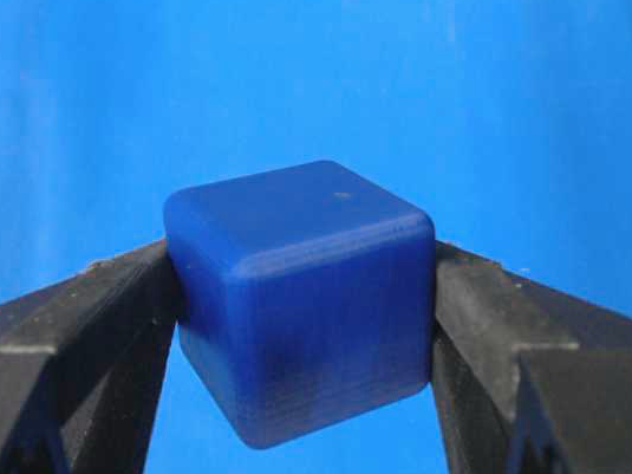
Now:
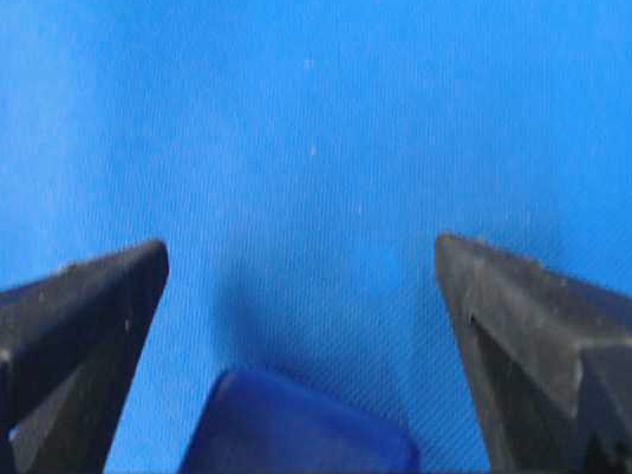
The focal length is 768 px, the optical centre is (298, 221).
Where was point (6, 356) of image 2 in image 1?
on the gripper
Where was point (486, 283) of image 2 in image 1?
on the gripper
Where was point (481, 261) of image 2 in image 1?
on the gripper
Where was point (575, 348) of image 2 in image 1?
on the gripper
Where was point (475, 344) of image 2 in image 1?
on the gripper
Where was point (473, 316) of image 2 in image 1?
on the gripper
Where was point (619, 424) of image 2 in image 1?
on the gripper
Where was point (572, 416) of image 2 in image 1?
on the gripper
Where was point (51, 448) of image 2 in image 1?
on the gripper
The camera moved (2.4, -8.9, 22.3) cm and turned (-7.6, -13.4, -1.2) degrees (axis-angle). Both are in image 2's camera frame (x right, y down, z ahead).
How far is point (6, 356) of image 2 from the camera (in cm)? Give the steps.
In image 1: it moves with the camera, so can't triangulate
Estimated depth ≈ 9.2 cm
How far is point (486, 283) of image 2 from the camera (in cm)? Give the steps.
In image 1: it moves with the camera, so can't triangulate
Estimated depth ≈ 12.2 cm
